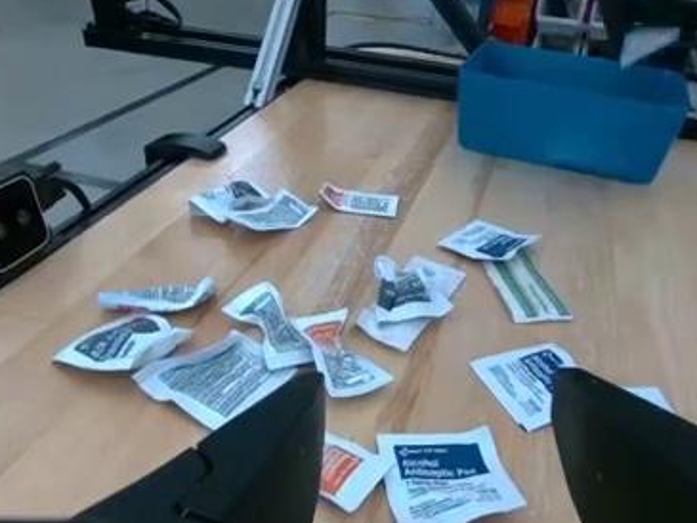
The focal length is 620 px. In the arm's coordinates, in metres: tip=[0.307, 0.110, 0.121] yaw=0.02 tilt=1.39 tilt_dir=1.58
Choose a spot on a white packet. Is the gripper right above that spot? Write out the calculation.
White packet: at (453, 487)
Spot straight below the gripper: below the image
Error right in the image ≈ 0.023 m
Error up in the image ≈ 0.083 m
Image right, in the arm's axes = (cos(yaw), sin(yaw)) = (cos(0.02), sin(0.02)) = (1.000, 0.020)
Image up, in the arm's axes = (-sin(yaw), cos(yaw)) = (-0.020, 1.000)
Move = error right × image right + error up × image up = 0.023 × (1.000, 0.020) + 0.083 × (-0.020, 1.000) = (0.021, 0.083) m
New position = tip + move = (0.307, 0.110) + (0.021, 0.083) = (0.328, 0.193) m
Length of the move = √(0.021² + 0.083²) = 0.086 m
Lined up (within 0.02 m)? 0.086 ≥ 0.02, so no
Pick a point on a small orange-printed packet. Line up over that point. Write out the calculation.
Small orange-printed packet: at (356, 468)
Spot straight below the gripper: below the image
Error right in the image ≈ -0.015 m
Error up in the image ≈ 0.089 m
Image right, in the arm's axes = (cos(yaw), sin(yaw)) = (cos(0.02), sin(0.02)) = (1.000, 0.020)
Image up, in the arm's axes = (-sin(yaw), cos(yaw)) = (-0.020, 1.000)
Move = error right × image right + error up × image up = -0.015 × (1.000, 0.020) + 0.089 × (-0.020, 1.000) = (-0.017, 0.089) m
New position = tip + move = (0.307, 0.110) + (-0.017, 0.089) = (0.290, 0.199) m
Length of the move = √((-0.017)² + 0.089²) = 0.091 m
Lined up before moving (within 0.02 m)? 0.091 ≥ 0.02, so no
